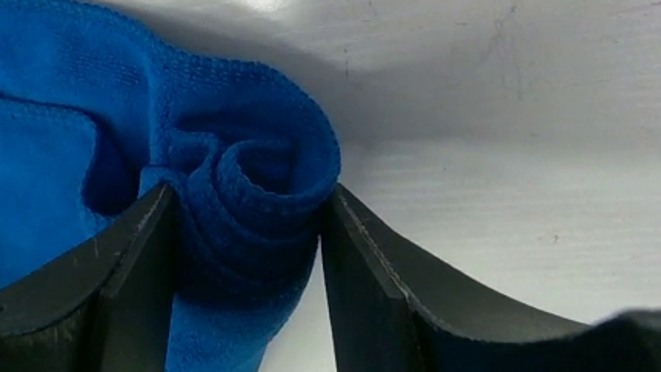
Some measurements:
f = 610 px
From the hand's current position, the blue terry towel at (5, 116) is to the left.
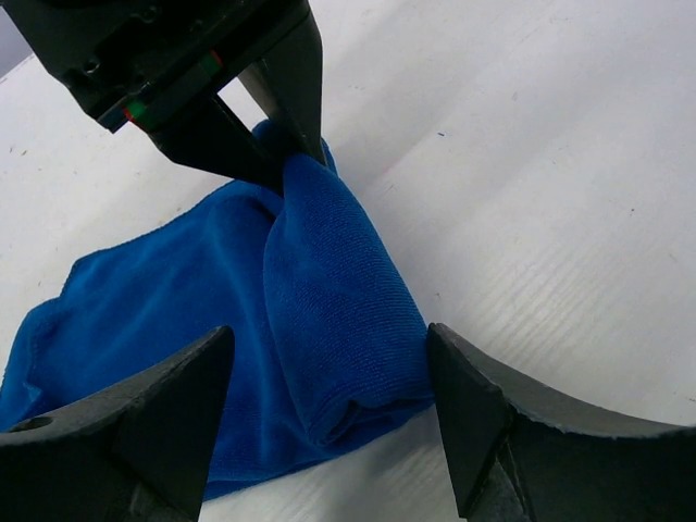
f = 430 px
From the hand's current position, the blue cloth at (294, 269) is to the left.
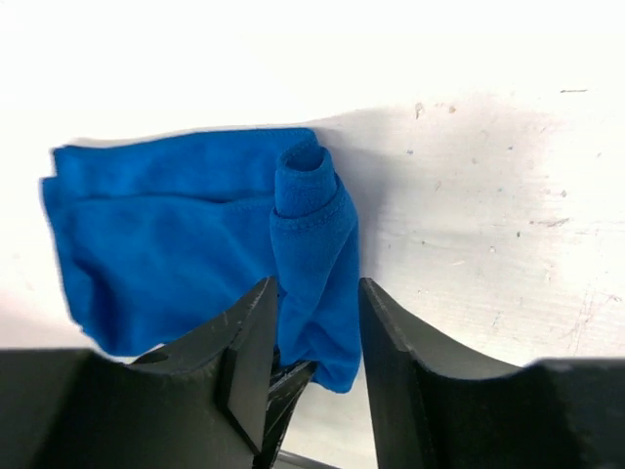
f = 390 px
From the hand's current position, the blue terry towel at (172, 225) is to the left.
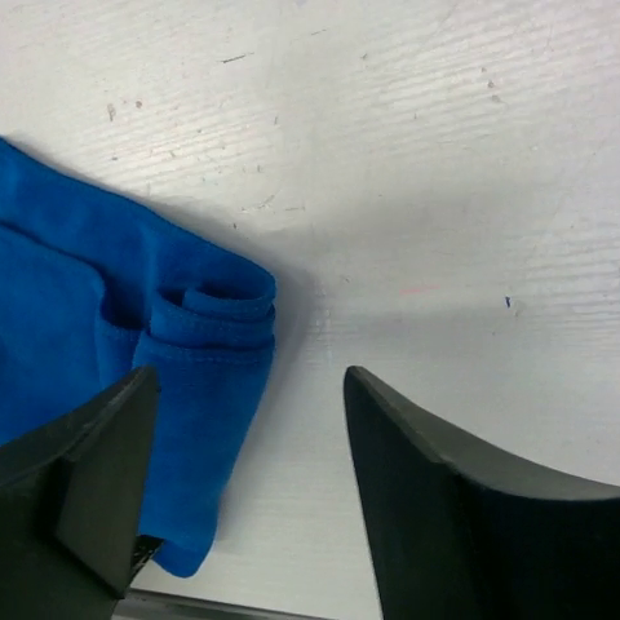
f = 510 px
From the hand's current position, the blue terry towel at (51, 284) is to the left.
